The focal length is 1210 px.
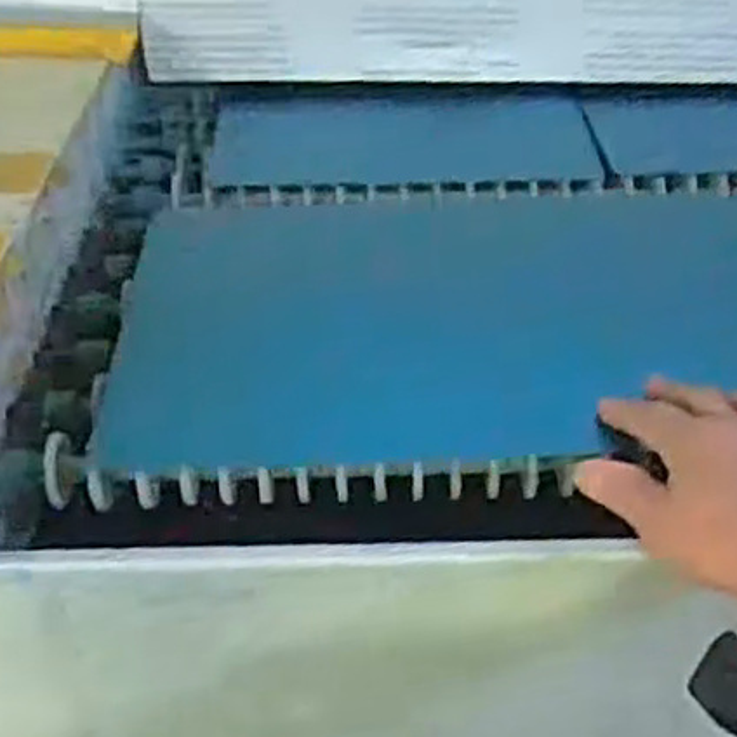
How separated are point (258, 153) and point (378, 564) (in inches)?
20.82

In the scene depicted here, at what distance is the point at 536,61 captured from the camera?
108.8 cm

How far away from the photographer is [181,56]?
1.06m

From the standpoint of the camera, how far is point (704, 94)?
1.14 meters

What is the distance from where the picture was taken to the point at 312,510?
65.0 cm

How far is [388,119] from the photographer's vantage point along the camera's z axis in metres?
1.12

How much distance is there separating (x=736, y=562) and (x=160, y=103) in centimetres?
74.8

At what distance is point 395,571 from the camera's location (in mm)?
604

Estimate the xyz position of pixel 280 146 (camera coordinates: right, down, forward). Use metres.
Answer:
(-0.072, -0.185, 1.060)

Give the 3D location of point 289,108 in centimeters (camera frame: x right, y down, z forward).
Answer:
(-6.7, -22.7, 111.1)

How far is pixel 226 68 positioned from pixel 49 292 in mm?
335

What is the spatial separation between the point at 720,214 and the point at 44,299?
52.0cm

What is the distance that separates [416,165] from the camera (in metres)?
1.06

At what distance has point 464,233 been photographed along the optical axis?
0.97 m

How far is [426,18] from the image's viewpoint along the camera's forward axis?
3.485ft

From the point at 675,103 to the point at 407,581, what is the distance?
0.68 m

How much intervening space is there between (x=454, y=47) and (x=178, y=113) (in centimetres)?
24.4

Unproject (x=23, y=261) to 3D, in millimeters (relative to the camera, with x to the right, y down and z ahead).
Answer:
(-203, -61, 748)
